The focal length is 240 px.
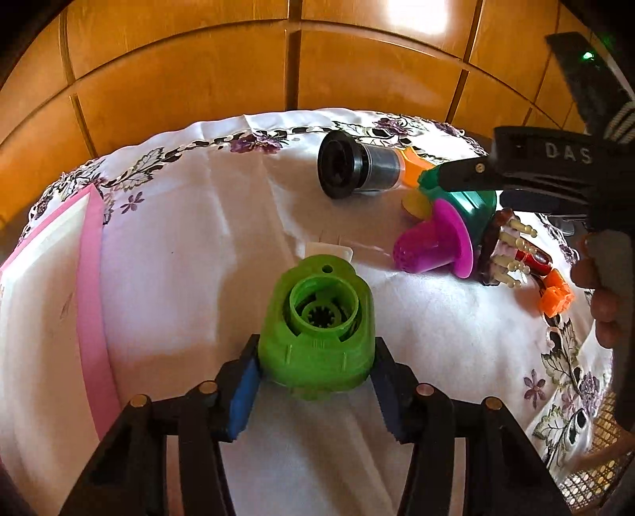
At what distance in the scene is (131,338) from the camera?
4.39 inches

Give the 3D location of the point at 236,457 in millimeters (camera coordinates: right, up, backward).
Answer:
(-37, -85, -87)

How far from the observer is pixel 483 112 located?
41.9cm

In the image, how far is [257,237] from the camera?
0.529ft

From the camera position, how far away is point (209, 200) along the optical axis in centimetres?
18.0

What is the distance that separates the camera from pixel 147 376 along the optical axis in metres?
0.10

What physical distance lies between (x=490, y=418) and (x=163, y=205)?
24.7 cm

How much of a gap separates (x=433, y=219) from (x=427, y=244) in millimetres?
18

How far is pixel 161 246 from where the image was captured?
15.1 centimetres

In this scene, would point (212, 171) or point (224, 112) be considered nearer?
point (212, 171)

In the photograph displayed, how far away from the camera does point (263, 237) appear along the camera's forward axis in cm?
16.2

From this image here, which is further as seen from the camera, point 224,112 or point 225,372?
point 224,112

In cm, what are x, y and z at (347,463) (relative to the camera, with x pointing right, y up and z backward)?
(1.5, -8.8, -9.0)

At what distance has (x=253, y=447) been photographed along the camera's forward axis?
0.299 ft

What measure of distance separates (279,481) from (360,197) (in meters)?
0.21

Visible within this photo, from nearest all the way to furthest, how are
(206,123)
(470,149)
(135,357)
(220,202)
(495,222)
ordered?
1. (135,357)
2. (495,222)
3. (220,202)
4. (206,123)
5. (470,149)

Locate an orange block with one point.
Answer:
(555, 296)

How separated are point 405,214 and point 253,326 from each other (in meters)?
0.15
